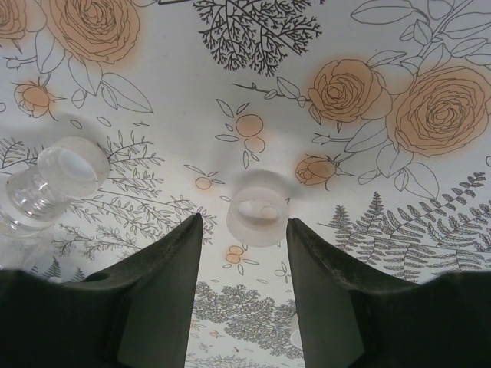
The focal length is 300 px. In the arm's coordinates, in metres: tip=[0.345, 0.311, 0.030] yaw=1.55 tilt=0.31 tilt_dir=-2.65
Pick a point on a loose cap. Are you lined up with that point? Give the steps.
Loose cap: at (257, 215)
Spot straight below the gripper: (247, 204)
Offset right in the image: about 0.005 m
Offset up in the image: about -0.010 m
Image right, in the arm's axes = (cos(yaw), sin(yaw)) = (cos(1.55), sin(1.55)) = (0.021, 1.000)
Image up, in the arm's axes = (-sin(yaw), cos(yaw)) = (-1.000, 0.021)
Move = offset right * image right + offset up * image up = 0.005 * (0.021, 1.000) + (-0.010) * (-1.000, 0.021) = (0.010, 0.005) m
New position = tip + move = (0.345, 0.311) + (0.010, 0.005) = (0.355, 0.316) m
Distance to move = sqrt(0.010^2 + 0.005^2) = 0.011 m
Lined up (within 0.02 m)? 0.011 < 0.02, so yes
